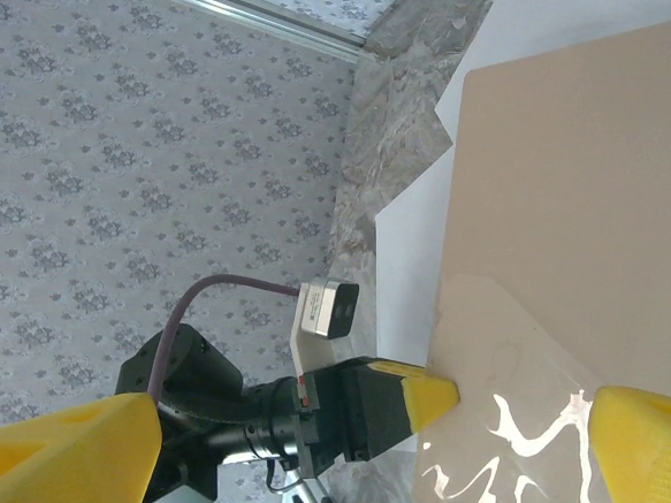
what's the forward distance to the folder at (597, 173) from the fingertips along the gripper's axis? roughly 6.7 in
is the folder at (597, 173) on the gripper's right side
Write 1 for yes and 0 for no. 1
